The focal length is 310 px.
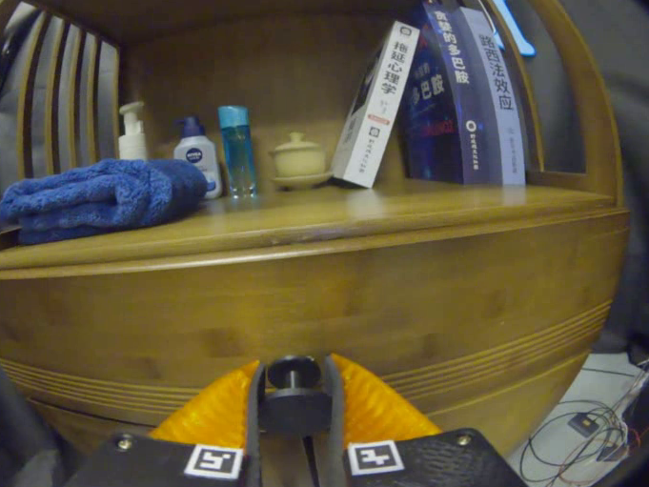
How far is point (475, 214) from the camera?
154mm

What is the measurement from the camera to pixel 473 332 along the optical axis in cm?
15.3

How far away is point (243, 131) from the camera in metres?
0.38

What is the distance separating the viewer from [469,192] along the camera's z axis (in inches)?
9.34

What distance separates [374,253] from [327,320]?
41 millimetres

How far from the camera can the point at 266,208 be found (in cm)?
24.1

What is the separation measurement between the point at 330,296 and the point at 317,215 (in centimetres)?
5.8

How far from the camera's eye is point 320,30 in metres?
0.42

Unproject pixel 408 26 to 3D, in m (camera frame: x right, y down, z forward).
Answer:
(0.110, -0.304, 0.281)

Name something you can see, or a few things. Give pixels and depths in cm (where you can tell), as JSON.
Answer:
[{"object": "blue bottle", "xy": [237, 149], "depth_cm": 38.9}, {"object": "saucer", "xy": [302, 183], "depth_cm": 38.0}, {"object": "white-and-blue bottle", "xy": [198, 153], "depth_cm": 39.2}, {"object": "white pump bottle", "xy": [132, 135], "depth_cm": 36.8}, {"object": "folded blue towel", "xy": [100, 196], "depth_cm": 18.4}, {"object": "wooden countertop", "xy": [347, 210]}]

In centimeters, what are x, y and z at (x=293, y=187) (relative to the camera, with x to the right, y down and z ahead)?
(-3.9, -8.2, 38.8)

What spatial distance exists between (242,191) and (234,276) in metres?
0.30

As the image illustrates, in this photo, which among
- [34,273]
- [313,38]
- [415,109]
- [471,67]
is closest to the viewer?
[34,273]

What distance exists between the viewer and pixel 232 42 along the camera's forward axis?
16.25 inches

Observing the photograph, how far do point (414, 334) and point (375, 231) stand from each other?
2.50 inches

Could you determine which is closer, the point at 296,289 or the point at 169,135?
the point at 296,289

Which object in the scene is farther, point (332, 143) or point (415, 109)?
point (332, 143)

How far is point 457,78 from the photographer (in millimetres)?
269
